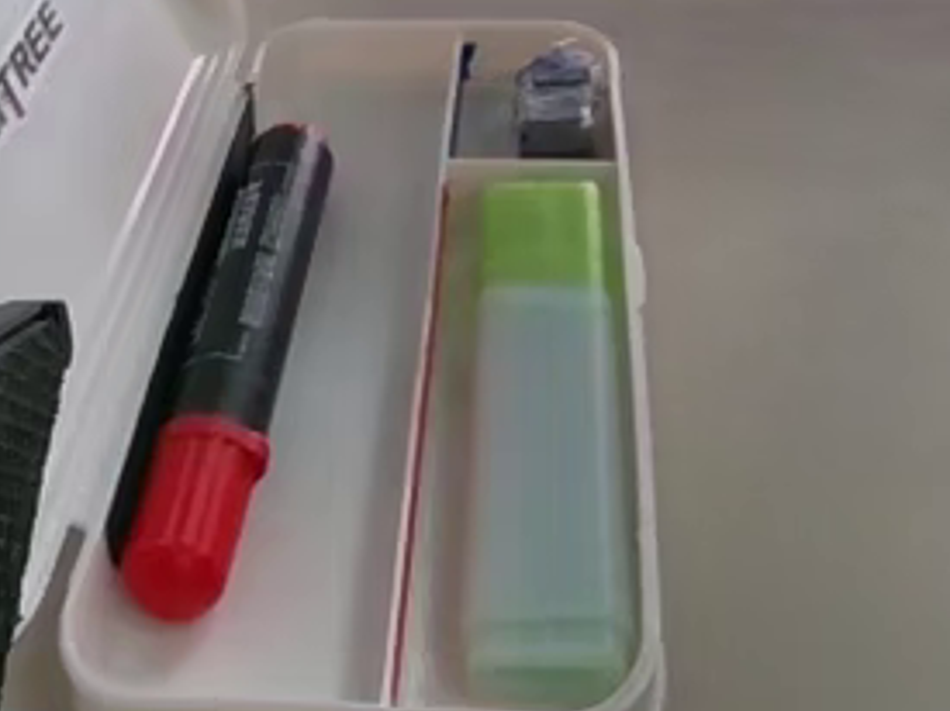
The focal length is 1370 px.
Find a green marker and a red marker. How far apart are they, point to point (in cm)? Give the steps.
Green marker: at (547, 574), depth ≈ 20.5 cm
Red marker: at (209, 457), depth ≈ 21.8 cm
Difference across the image ≈ 5.5 cm
Depth difference = 21.8 - 20.5 = 1.3 cm
Total distance = √(difference across the image² + depth difference²) = √(5.5² + 1.3²) = 5.7 cm
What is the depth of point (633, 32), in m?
0.359
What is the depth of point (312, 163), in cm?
28.2
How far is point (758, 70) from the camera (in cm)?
34.3
